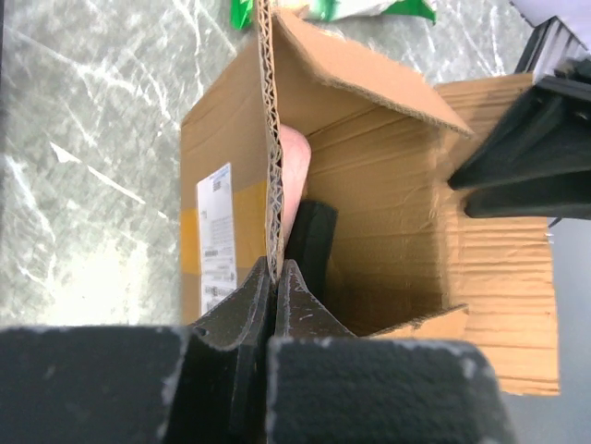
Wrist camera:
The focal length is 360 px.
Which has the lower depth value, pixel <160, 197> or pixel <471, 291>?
Pixel <471, 291>.
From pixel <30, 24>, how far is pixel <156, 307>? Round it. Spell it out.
Twelve inches.
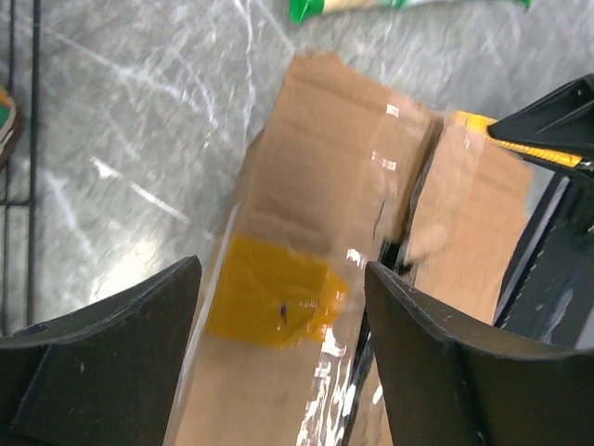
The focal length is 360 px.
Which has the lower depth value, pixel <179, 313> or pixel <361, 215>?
Pixel <179, 313>.
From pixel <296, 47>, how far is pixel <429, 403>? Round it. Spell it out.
Fourteen inches.
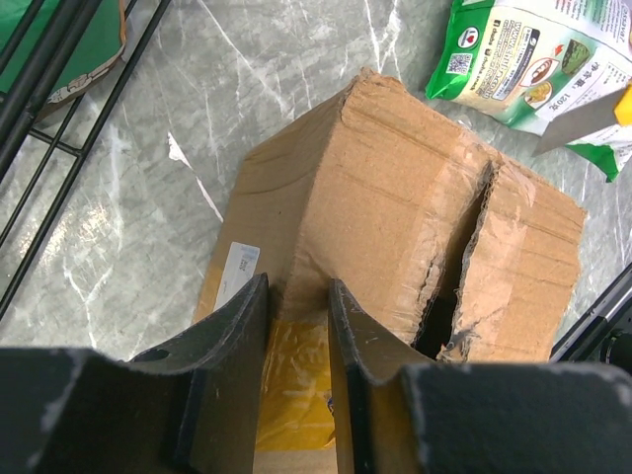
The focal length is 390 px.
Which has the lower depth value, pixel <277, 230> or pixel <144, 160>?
Pixel <277, 230>.
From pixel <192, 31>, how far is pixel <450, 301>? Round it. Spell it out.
Ten inches.
